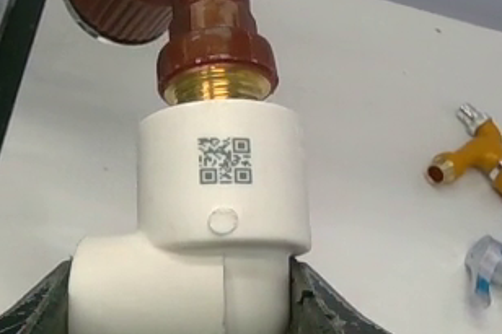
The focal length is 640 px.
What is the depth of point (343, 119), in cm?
58.1
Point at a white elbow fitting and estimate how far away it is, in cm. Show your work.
Location: (178, 302)
Edge pixels: (79, 246), (308, 246)
Size in pixels = 308 − 79 = 229 px
True size ≈ 4.7 cm
Distance = focal length × true size / size in pixels = 640 × 4.7 / 229 = 13.1 cm
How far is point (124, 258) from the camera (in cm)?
12.7
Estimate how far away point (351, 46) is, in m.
0.648
